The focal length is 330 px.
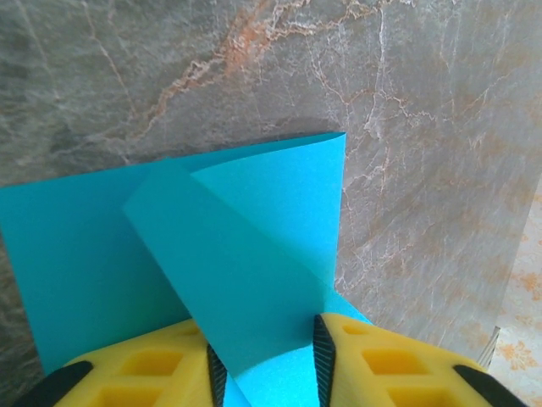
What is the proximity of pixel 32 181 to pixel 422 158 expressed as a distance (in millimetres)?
162

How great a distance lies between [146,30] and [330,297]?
72 mm

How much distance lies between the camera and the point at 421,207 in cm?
18.2

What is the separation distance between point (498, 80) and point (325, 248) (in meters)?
0.198

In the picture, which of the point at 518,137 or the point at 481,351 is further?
the point at 481,351

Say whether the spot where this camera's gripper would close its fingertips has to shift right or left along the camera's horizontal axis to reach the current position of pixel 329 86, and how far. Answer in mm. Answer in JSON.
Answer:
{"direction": "right", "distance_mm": 18}

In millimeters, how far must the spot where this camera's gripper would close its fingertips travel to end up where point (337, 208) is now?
45

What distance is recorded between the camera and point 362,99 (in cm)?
11.7

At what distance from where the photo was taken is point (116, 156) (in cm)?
6.4

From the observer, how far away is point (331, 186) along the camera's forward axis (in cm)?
10.8

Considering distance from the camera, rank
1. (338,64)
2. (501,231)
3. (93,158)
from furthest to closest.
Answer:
(501,231) → (338,64) → (93,158)

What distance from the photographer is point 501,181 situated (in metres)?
0.307

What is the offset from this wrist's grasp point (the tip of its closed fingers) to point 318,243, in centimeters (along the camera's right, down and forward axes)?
(1.6, -2.1, 1.9)

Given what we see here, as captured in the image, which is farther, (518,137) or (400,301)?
(518,137)

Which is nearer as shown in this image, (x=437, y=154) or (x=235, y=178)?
(x=235, y=178)

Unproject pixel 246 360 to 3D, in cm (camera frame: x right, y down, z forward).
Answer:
(-0.5, 3.5, 7.4)

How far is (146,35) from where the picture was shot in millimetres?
63

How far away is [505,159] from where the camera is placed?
0.293m

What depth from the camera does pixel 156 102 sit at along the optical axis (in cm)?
6.7

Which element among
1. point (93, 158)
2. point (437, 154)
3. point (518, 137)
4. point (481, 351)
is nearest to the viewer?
point (93, 158)

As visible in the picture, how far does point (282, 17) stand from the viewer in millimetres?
84

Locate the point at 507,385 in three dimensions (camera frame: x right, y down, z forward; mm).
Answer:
(444, 333, 609)

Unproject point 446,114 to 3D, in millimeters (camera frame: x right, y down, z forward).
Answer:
(95, -47, 174)

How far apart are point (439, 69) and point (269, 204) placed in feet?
0.397

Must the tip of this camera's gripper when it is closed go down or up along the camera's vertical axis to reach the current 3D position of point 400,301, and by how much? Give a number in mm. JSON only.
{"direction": "down", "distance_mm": 23}

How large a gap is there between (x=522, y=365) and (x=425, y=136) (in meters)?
0.650

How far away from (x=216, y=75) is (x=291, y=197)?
0.039m
